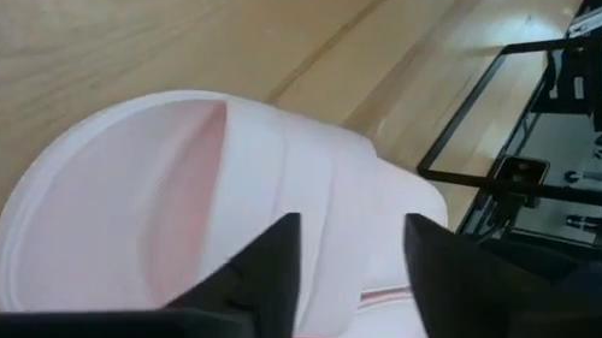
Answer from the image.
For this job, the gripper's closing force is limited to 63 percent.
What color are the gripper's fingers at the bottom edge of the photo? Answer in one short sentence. The gripper's fingers are black.
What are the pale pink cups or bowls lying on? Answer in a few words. On a wooden surface
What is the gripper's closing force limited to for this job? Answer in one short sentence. The closing force is limited to 63 percent.
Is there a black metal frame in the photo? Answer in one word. Yes
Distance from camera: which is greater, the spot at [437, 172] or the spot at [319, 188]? The spot at [437, 172].
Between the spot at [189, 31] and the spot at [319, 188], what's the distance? 9.1cm.
